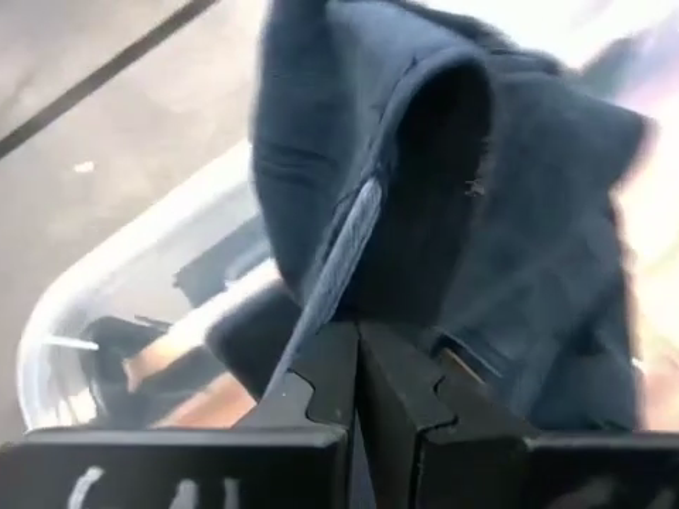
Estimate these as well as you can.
Please determine how far apart the spot at pixel x=386, y=485 and the spot at pixel x=198, y=96 are. I need it in mm. around 1495 mm
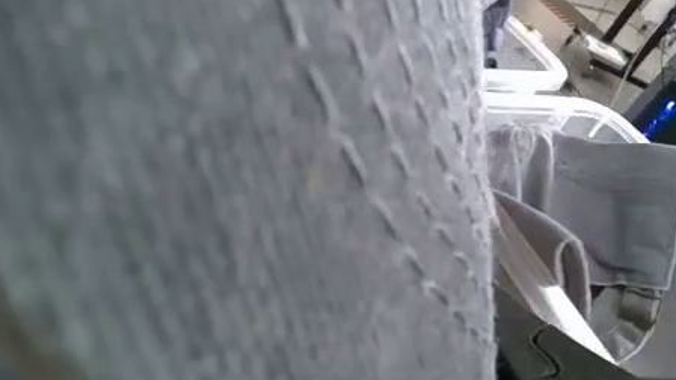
Please determine how far apart the spot at pixel x=536, y=24 and the spot at pixel x=620, y=329 are. I need it in mm. around 3825 mm
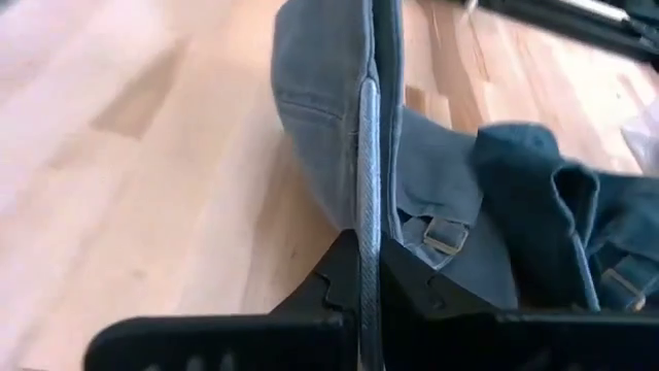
Please determine how far apart the spot at pixel x=125, y=245 and the spot at pixel x=406, y=312 are. I need it in mm. around 165 mm
